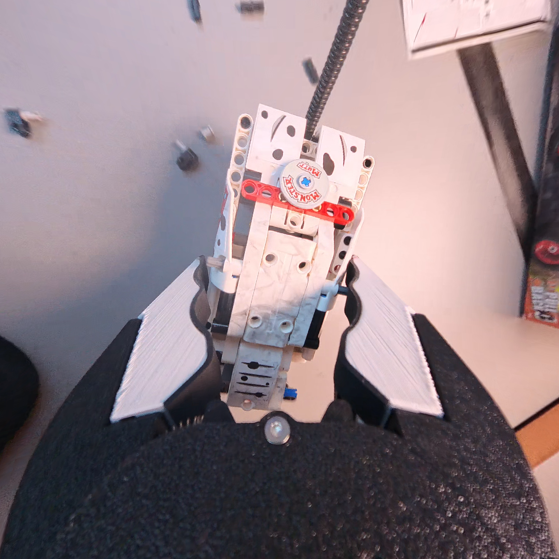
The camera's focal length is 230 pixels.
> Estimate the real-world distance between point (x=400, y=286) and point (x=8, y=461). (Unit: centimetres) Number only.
36.5
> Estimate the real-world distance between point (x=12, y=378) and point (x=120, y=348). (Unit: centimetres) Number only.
17.6
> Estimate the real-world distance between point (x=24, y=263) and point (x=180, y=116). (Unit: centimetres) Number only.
15.4
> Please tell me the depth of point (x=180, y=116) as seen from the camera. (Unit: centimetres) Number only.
16.8
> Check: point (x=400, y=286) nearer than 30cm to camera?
Yes
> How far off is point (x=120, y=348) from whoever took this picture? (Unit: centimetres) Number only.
7.5
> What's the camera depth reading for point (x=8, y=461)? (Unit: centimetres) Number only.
19.2
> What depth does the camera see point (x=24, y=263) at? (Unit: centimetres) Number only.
16.9
